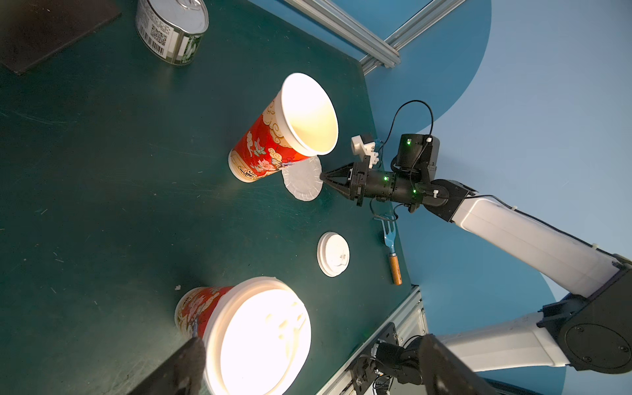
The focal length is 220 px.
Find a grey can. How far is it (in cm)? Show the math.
Position in the image: (172, 22)
Endpoints: (137, 32), (204, 32)
Size in pixels = 204 - 137 = 67 px
Real size: about 8.6 cm
Distance = focal length * real size / size in pixels = 220 * 8.6 / 67 = 28.2 cm
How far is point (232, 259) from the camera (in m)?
0.339
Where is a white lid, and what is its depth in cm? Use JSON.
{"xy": [332, 252], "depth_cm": 46.8}
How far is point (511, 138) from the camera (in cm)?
54.3
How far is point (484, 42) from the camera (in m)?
0.548
